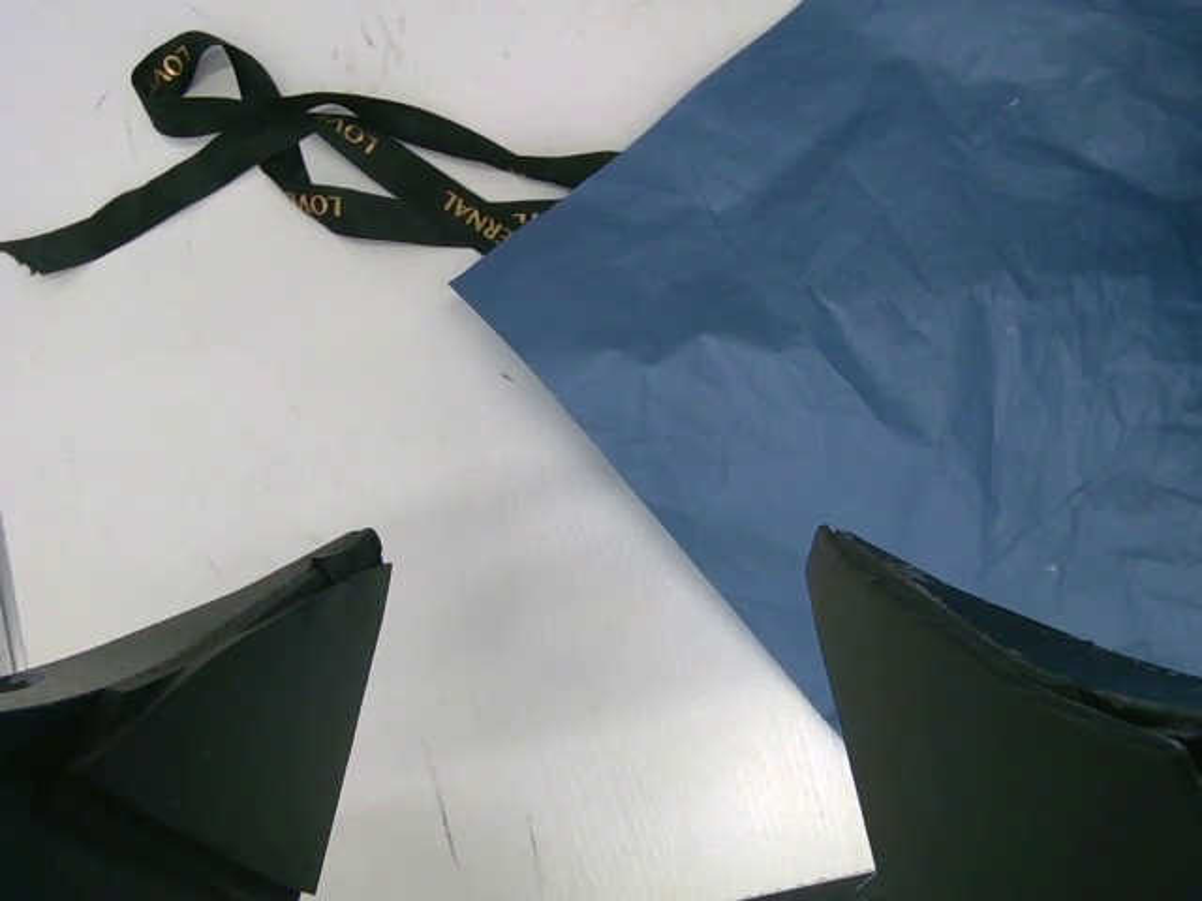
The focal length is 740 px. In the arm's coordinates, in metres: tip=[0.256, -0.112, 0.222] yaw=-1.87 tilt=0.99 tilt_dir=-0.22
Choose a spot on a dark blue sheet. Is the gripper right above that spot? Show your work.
Dark blue sheet: pixel (878, 295)
Where the gripper would land: (652, 540)
Offset right in the picture ≈ 0.109 m
Offset up in the picture ≈ 0.117 m
Picture right, in the arm's axes = (cos(yaw), sin(yaw)) = (cos(-1.87), sin(-1.87)) = (-0.295, -0.956)
Picture up, in the arm's axes = (-sin(yaw), cos(yaw)) = (0.956, -0.295)
Move = offset right × picture right + offset up × picture up = 0.109 × (-0.295, -0.956) + 0.117 × (0.956, -0.295) = (0.080, -0.139) m
Goal = tip + move = (0.256, -0.112) + (0.080, -0.139) = (0.336, -0.251) m
Length of the move = √(0.080² + (-0.139)²) = 0.160 m
Lined up (within 0.02 m)? 0.160 ≥ 0.02, so no
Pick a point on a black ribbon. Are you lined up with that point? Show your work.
Black ribbon: pixel (260, 130)
Where the gripper would land: (652, 540)
Offset right in the picture ≈ -0.208 m
Offset up in the picture ≈ 0.217 m
Picture right, in the arm's axes = (cos(yaw), sin(yaw)) = (cos(-1.87), sin(-1.87)) = (-0.295, -0.956)
Picture up, in the arm's axes = (-sin(yaw), cos(yaw)) = (0.956, -0.295)
Move = offset right × picture right + offset up × picture up = -0.208 × (-0.295, -0.956) + 0.217 × (0.956, -0.295) = (0.269, 0.135) m
Goal = tip + move = (0.256, -0.112) + (0.269, 0.135) = (0.525, 0.023) m
Length of the move = √(0.269² + 0.135²) = 0.301 m
Lined up (within 0.02 m)? 0.301 ≥ 0.02, so no
